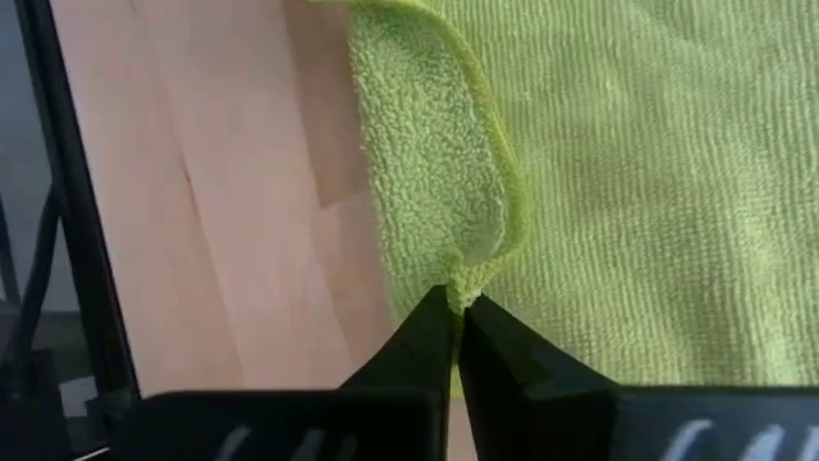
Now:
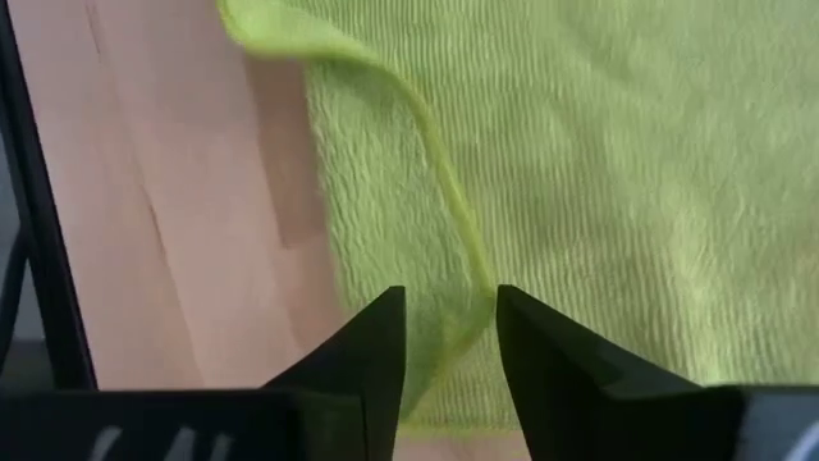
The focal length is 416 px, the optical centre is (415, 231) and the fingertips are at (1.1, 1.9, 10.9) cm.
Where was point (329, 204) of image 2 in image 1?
[373, 157]
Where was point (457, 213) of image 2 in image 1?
[504, 168]
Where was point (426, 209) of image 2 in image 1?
[473, 163]
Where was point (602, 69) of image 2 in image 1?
[664, 23]
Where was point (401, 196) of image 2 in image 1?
[447, 150]
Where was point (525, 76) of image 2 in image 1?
[581, 30]
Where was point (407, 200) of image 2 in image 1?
[453, 154]
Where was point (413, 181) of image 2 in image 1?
[460, 134]
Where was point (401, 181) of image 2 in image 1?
[447, 134]
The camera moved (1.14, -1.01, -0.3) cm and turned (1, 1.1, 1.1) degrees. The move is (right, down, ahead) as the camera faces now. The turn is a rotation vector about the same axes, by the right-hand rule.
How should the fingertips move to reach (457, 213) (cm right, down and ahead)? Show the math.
In image 1: (504, 168)
Lens distortion: small
Corrected for the turn = (504, 168) rotated by (-1, -1.1, -1.1) degrees = (494, 174)
Parallax in y = 174 - 213 = -39 px
Pixels from centre = 174 - 231 = -57 px
Depth = (focal length * move down - pixels from centre * move ahead) / parallax = (416 * (-1.01) - (-57) * (-0.3)) / (-39) = (-420.16 - 17.1) / (-39) = -437.26 / (-39) = 11.2 cm
Right of the camera = (x - centre x) * depth / focal length = (457 - 415) * 11.2 / 416 = 1.1 cm
Down from the camera = (y - centre y) * depth / focal length = (213 - 231) * 11.2 / 416 = -0.5 cm
Offset = (right, down, depth) - fingertips = (1.1, -0.5, 11.2) - (1.1, 1.9, 10.9) = (0.0, -2.4, 0.3) cm
Between the fingers? no
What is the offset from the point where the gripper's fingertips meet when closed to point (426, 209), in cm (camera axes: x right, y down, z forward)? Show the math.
In image 1: (473, 163)
Lens distortion: small
Corrected for the turn = (473, 163) rotated by (-1, -1.1, -1.1) degrees = (463, 170)
Parallax in y = 170 - 209 = -39 px
Pixels from centre = 170 - 231 = -61 px
Depth = (focal length * move down - pixels from centre * move ahead) / parallax = (416 * (-1.01) - (-61) * (-0.3)) / (-39) = (-420.16 - 18.3) / (-39) = -438.46 / (-39) = 11.2 cm
Right of the camera = (x - centre x) * depth / focal length = (426 - 415) * 11.2 / 416 = 0.3 cm
Down from the camera = (y - centre y) * depth / focal length = (209 - 231) * 11.2 / 416 = -0.6 cm
Offset = (right, down, depth) - fingertips = (0.3, -0.6, 11.2) - (1.1, 1.9, 10.9) = (-0.8, -2.5, 0.3) cm
Between the fingers? no
